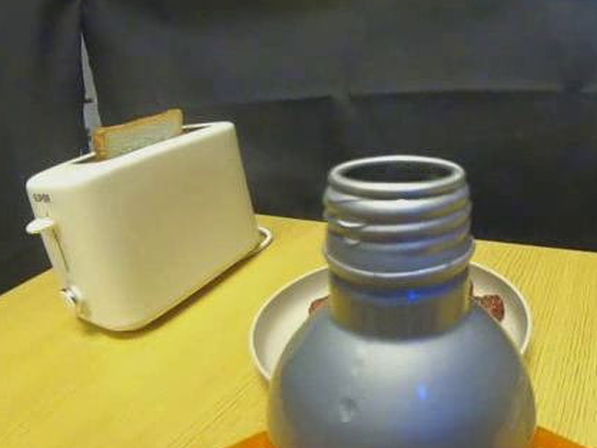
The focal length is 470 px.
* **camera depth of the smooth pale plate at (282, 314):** 34.8 centimetres
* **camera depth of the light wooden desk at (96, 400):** 31.0 centimetres
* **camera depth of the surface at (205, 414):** 27.4 centimetres
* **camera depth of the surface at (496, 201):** 52.7 centimetres
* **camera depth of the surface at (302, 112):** 62.9 centimetres
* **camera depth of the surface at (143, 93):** 80.5 centimetres
